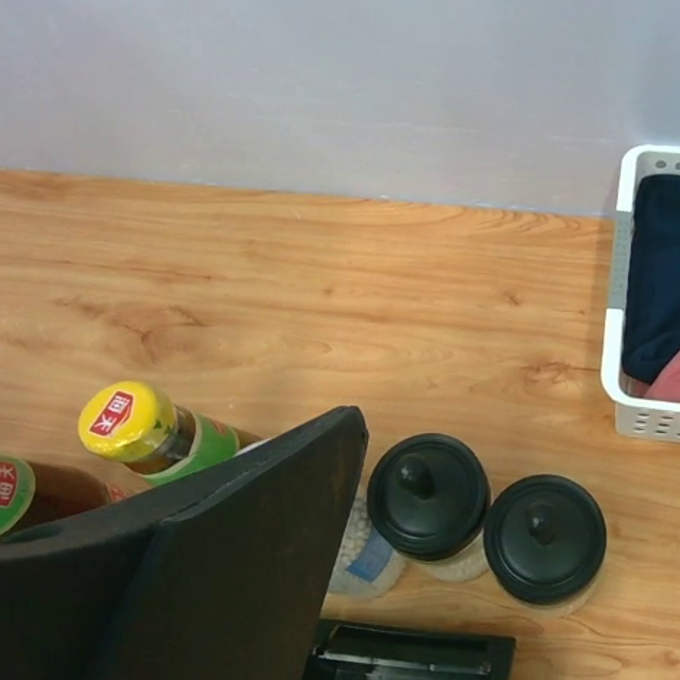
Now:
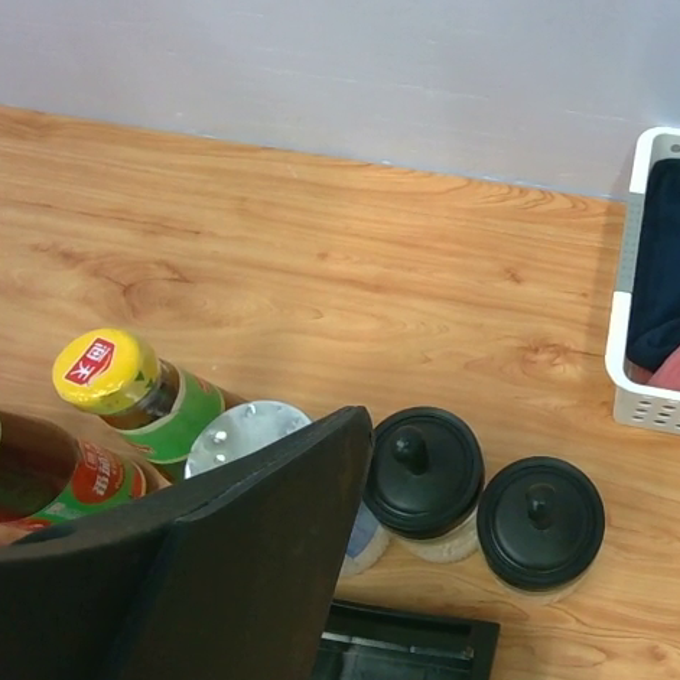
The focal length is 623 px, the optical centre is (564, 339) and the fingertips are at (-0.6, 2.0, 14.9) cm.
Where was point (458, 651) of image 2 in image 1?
[476, 667]
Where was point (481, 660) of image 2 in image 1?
[498, 674]
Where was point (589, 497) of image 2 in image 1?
[590, 511]
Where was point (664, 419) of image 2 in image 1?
[664, 429]
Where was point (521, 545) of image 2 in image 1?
[527, 560]
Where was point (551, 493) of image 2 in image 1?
[550, 510]
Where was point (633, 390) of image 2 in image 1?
[629, 404]
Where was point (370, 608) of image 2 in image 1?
[391, 630]
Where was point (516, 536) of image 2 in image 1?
[521, 552]
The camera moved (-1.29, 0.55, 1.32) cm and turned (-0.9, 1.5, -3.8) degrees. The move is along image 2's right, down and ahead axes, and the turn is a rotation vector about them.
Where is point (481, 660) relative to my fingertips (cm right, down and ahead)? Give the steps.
In image 1: (498, 674)
Lens distortion: small
Without the rotation = (498, 674) rotated by (0.9, -1.5, 3.8) degrees = (460, 657)
Disparity in x = 460 - 481 = -21 px
Pixels from centre = 460 - 564 = -104 px
Depth = (focal length * move right - pixels from centre * move ahead) / disparity = (623 * (-1.29) - (-104) * 1.32) / (-21) = (-803.67 - (-137.28)) / (-21) = -666.39 / (-21) = 31.7 cm
Right of the camera = (x - centre x) * depth / focal length = (481 - 564) * 31.7 / 623 = -4.2 cm
Down from the camera = (y - centre y) * depth / focal length = (660 - 339) * 31.7 / 623 = 16.3 cm
From the fingertips = (right, down, depth) - fingertips = (-4.2, 16.3, 31.7) - (-0.6, 2.0, 14.9) = (-3.6, 14.3, 16.8) cm
Is that point where the fingertips would close? no
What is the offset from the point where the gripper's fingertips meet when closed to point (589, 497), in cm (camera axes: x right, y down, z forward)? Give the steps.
In image 1: (590, 511)
Lens distortion: small
Without the rotation = (590, 511) rotated by (0.9, -1.5, 3.8) degrees = (563, 501)
Disparity in x = 563 - 589 = -26 px
Pixels from centre = 563 - 564 = -1 px
Depth = (focal length * move right - pixels from centre * move ahead) / disparity = (623 * (-1.29) - (-1) * 1.32) / (-26) = (-803.67 - (-1.32)) / (-26) = -802.35 / (-26) = 30.9 cm
Right of the camera = (x - centre x) * depth / focal length = (589 - 564) * 30.9 / 623 = 1.2 cm
Down from the camera = (y - centre y) * depth / focal length = (497 - 339) * 30.9 / 623 = 7.8 cm
From the fingertips = (right, down, depth) - fingertips = (1.2, 7.8, 30.9) - (-0.6, 2.0, 14.9) = (1.8, 5.8, 16.0) cm
Is that point where the fingertips would close? no
